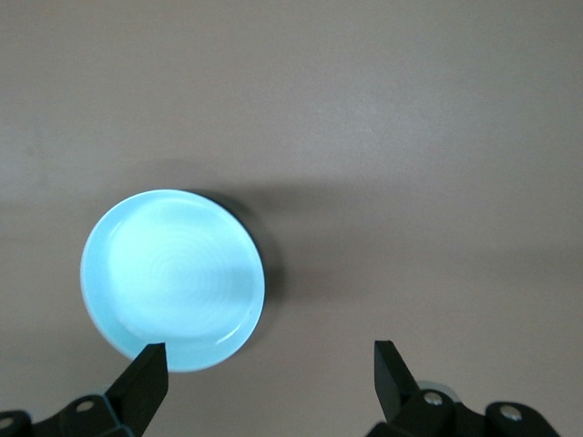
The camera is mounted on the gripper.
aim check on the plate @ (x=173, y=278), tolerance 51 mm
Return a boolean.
false
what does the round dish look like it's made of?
it looks like smooth plastic.
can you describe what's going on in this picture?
a round, light blue dish sits on a plain greyish surface, with a soft shadow to its right. two black gripper fingers poke in from the bottom edge, and neither is holding anything.
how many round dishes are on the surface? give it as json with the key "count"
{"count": 1}
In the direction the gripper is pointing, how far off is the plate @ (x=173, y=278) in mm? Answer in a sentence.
Ignoring sideways offset, the plate @ (x=173, y=278) is ahead of the fingertips along the gripper's pointing direction by 204 mm.
